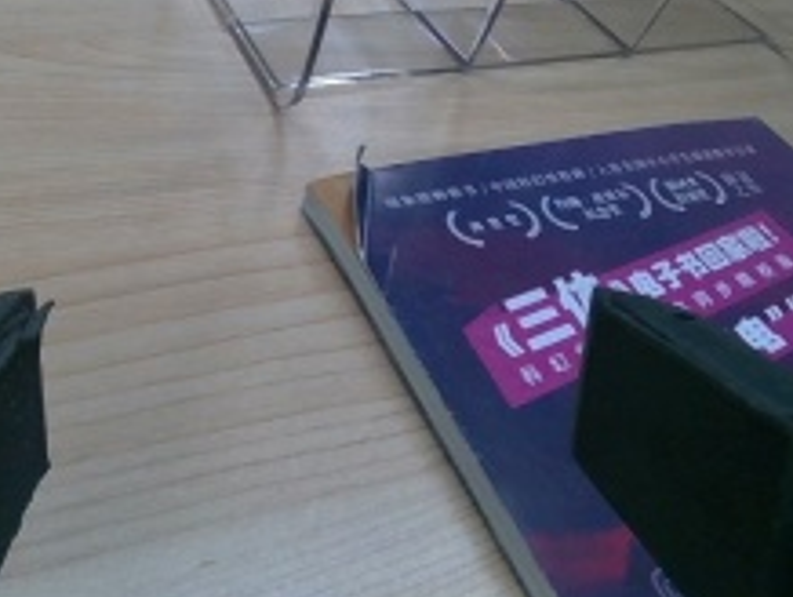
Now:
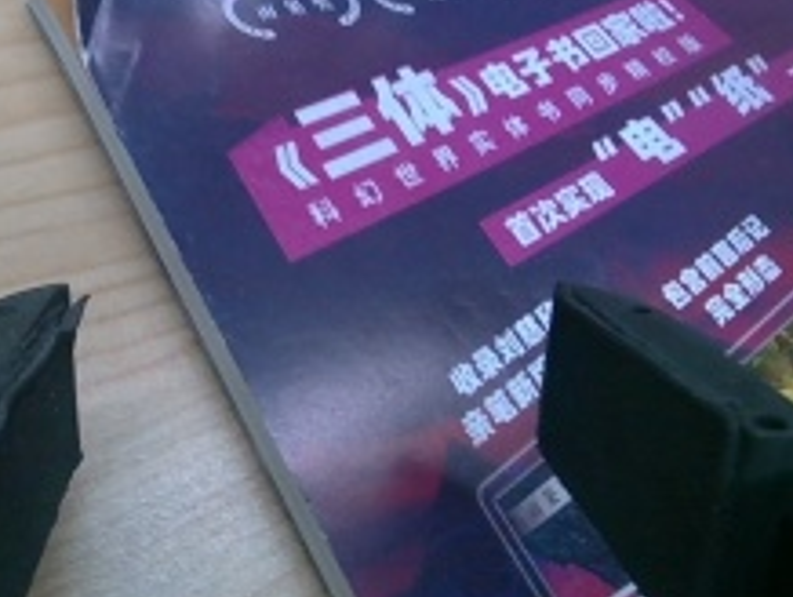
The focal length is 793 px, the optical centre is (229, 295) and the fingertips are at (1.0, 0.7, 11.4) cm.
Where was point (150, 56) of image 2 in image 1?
[403, 256]
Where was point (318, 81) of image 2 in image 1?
[517, 279]
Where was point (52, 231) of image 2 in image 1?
[340, 373]
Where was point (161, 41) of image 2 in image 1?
[409, 245]
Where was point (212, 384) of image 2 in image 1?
[457, 489]
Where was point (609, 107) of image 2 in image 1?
[726, 307]
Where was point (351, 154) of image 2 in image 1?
[544, 334]
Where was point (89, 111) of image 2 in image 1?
[357, 288]
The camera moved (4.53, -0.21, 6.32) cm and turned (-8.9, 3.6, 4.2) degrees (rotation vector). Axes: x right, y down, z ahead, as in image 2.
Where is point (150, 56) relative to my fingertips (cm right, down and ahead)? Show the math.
Same point in image 1: (403, 256)
Lens distortion: small
Corrected for the turn = (403, 256) rotated by (8.9, -3.6, -4.2) degrees = (347, 121)
Parallax in x = 347 − 150 = 197 px
Pixels from centre = 347 − 229 = 118 px
Depth = (focal length × move right − pixels from centre × move ahead) / parallax = (793 × 4.53 − 118 × 6.32) / 197 = (3592.29 − 745.76) / 197 = 2846.53 / 197 = 14.4 cm
Right of the camera = (x − centre x) × depth / focal length = (150 − 229) × 14.4 / 793 = -1.4 cm
Down from the camera = (y − centre y) × depth / focal length = (56 − 295) × 14.4 / 793 = -4.3 cm
Offset = (right, down, depth) − fingertips = (-1.4, -4.3, 14.4) − (1.0, 0.7, 11.4) = (-2.4, -5.0, 3.0) cm
Is that point where the fingertips would close? no
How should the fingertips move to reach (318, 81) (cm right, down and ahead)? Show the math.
Same point in image 1: (517, 279)
Lens distortion: small
Corrected for the turn = (517, 279) rotated by (8.9, -3.6, -4.2) degrees = (460, 137)
Parallax in x = 460 − 318 = 142 px
Pixels from centre = 460 − 229 = 231 px
Depth = (focal length × move right − pixels from centre × move ahead) / parallax = (793 × 4.53 − 231 × 6.32) / 142 = (3592.29 − 1459.92) / 142 = 2132.37 / 142 = 15.0 cm
Right of the camera = (x − centre x) × depth / focal length = (318 − 229) × 15.0 / 793 = 1.7 cm
Down from the camera = (y − centre y) × depth / focal length = (81 − 295) × 15.0 / 793 = -4.0 cm
Offset = (right, down, depth) − fingertips = (1.7, -4.0, 15.0) − (1.0, 0.7, 11.4) = (0.7, -4.7, 3.6) cm
Is that point where the fingertips would close? no
